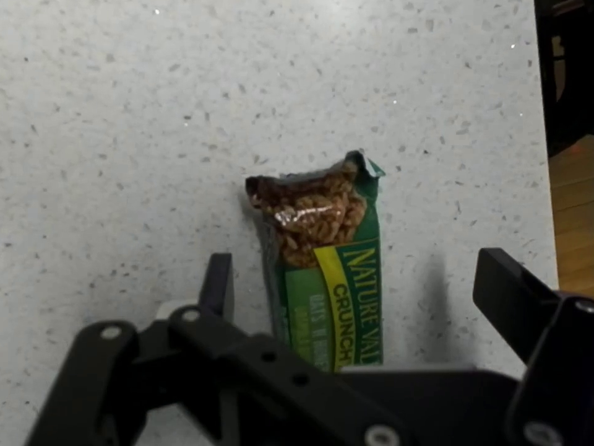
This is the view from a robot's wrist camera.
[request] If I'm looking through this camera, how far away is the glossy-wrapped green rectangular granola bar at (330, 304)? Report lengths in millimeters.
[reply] 176
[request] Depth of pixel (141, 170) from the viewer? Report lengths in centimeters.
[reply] 17.2
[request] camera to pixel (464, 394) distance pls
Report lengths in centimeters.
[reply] 9.3
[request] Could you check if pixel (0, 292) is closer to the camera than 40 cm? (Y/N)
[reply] Y
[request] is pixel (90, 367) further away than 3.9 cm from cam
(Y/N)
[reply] Y
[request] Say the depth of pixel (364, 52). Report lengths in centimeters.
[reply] 17.6
